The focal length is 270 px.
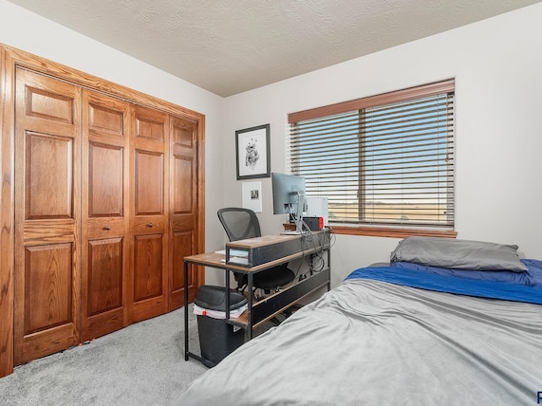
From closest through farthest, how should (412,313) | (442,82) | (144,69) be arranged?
(412,313)
(442,82)
(144,69)

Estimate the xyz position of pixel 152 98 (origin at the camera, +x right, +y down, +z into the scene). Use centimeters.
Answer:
(-128, -113, 297)

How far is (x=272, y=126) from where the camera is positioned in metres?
3.39

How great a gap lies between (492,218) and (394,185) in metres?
0.81

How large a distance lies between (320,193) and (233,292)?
63.2 inches

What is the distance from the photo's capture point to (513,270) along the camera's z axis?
1671mm

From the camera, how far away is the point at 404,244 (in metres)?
2.14

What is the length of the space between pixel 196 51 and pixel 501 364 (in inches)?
121

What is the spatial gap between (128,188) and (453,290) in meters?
2.83

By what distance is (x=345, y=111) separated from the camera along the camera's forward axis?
2894 millimetres

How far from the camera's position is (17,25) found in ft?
6.87

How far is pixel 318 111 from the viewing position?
3.06 meters

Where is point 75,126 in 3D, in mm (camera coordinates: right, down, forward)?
(-1697, -664, 2404)

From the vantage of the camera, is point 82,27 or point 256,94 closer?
point 82,27

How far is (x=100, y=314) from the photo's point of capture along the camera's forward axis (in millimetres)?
2545

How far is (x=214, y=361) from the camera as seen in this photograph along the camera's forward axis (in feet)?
6.68

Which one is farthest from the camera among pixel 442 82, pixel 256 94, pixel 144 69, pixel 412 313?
pixel 256 94

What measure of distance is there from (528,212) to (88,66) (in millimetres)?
3853

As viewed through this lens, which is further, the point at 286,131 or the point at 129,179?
the point at 286,131

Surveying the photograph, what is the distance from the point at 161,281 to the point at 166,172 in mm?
1224

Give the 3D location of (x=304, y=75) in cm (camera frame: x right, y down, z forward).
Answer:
(38, -147, 315)

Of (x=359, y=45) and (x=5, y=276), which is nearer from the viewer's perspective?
(x=5, y=276)

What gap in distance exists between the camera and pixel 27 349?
6.95 ft
